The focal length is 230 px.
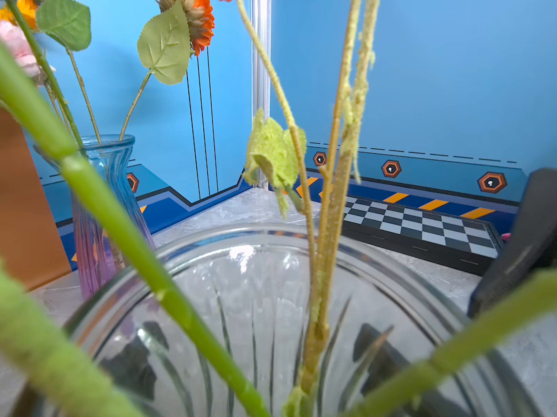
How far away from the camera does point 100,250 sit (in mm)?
281

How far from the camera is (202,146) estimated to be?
625 millimetres

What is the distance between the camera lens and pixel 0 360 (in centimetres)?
24.6

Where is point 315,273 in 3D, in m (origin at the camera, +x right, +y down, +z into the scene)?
(0.011, 0.019, 0.073)

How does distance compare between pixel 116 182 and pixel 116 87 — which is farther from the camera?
pixel 116 87

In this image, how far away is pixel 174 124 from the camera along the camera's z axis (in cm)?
53.6

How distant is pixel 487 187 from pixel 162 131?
74.1 centimetres

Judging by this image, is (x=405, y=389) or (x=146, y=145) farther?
(x=146, y=145)

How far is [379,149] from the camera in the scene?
0.65 metres

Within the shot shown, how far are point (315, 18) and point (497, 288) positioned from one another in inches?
28.53

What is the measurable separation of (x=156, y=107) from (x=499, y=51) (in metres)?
0.70

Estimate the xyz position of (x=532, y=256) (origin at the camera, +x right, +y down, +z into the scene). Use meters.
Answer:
(0.102, 0.018, 0.106)

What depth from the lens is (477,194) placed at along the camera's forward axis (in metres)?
0.58

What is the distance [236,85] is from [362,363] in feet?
2.31

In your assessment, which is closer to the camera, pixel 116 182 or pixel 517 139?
pixel 116 182

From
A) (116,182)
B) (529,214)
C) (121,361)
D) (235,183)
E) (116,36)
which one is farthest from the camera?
(235,183)

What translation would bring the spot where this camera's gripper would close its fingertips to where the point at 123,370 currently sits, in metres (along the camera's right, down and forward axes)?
(-0.035, -0.006, -0.031)

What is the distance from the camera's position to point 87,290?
0.29 m

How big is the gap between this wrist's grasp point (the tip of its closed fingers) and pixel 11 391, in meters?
0.32

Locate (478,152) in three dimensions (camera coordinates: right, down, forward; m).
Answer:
(0.434, -0.115, 0.554)

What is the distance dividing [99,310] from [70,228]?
44.1cm

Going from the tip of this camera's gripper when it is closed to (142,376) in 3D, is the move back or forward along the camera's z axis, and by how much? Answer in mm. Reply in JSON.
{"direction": "back", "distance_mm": 21}

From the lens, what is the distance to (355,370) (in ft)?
0.55

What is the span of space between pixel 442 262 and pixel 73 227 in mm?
589

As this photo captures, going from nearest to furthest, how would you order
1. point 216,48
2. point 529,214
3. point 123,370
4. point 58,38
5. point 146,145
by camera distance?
point 123,370 → point 529,214 → point 58,38 → point 146,145 → point 216,48

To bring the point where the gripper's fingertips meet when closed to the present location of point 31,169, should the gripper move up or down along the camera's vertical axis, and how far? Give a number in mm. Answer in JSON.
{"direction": "up", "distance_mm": 107}

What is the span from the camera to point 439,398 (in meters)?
0.07
